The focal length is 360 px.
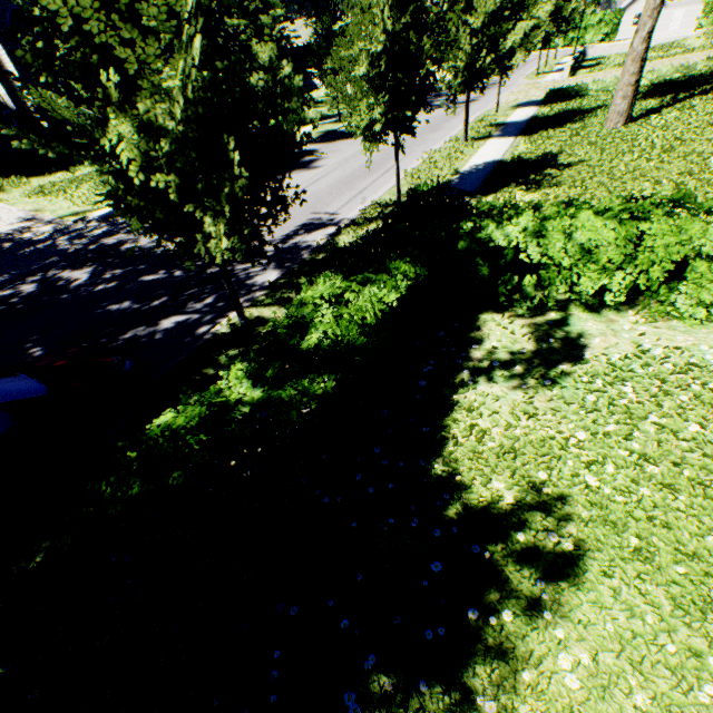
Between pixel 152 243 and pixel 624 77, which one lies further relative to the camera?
pixel 624 77

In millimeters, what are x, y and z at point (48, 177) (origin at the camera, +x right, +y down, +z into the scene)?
(-17470, -10141, 20219)

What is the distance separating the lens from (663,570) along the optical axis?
300 centimetres

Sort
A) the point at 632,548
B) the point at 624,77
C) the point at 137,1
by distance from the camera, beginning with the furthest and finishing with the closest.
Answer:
the point at 624,77 → the point at 137,1 → the point at 632,548

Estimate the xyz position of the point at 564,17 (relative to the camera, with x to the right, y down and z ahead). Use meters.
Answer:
(19.16, -31.28, 32.88)

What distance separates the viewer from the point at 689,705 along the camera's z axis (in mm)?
2430

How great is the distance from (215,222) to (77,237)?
1284cm

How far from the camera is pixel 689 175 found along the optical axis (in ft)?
29.8

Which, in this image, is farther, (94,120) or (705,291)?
(705,291)

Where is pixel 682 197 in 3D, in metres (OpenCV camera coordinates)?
(4.62, -2.25, 5.05)

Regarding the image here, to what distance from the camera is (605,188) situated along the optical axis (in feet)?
32.0

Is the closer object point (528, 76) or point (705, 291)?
point (705, 291)

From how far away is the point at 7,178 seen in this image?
19875 mm

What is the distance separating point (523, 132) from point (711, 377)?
671 inches

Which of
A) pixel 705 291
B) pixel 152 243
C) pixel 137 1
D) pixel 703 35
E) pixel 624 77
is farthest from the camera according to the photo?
pixel 703 35

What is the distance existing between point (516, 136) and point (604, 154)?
18.9 feet

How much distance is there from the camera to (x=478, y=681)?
2.78 meters

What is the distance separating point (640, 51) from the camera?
41.3 feet

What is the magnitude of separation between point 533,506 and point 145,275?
1083cm

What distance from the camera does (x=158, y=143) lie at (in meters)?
4.72

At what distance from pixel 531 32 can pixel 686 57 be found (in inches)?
592

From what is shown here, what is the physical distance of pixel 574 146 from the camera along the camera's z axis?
1346 cm

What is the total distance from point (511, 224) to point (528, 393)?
3085 millimetres
